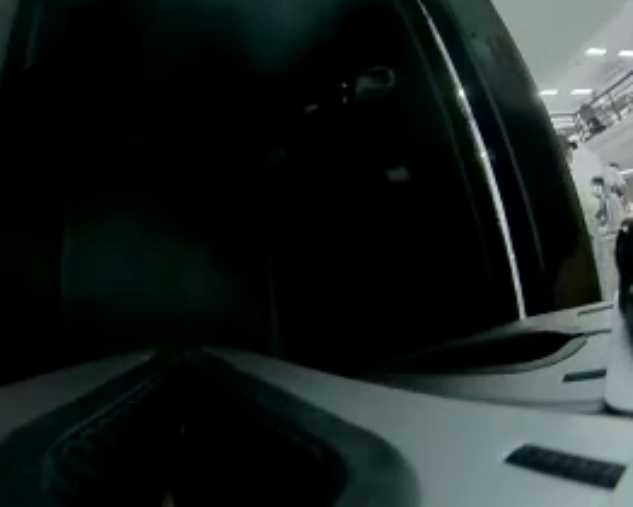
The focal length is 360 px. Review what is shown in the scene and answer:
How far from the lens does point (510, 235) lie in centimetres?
27.0

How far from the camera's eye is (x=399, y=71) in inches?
11.98

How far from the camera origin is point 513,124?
0.264 m

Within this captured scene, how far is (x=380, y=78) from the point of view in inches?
12.08

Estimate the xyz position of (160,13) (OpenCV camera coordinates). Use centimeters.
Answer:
(-10.7, -18.2, 22.0)

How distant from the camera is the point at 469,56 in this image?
269 mm

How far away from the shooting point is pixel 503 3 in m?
2.956

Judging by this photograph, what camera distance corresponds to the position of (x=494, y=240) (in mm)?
277

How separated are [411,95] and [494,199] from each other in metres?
0.106

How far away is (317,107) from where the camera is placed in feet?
1.136

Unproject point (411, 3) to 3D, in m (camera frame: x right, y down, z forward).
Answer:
(0.102, -0.218, 0.300)

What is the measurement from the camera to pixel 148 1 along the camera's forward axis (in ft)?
0.677

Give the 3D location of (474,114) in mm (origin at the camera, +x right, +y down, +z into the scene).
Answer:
(128, -100, 281)
